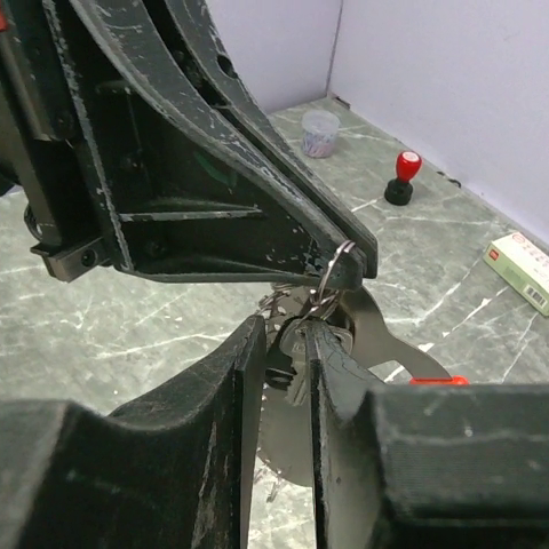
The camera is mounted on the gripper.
Suppose someone exchanges the positions of the keys @ 295,344 and the flat silver tag @ 380,332; where would the flat silver tag @ 380,332 sit relative to the keys @ 295,344 in the photo, left or right? Left.
From the camera's viewpoint, would 'go right of the flat silver tag @ 380,332' be a good hint for finding the keys @ 295,344? No.
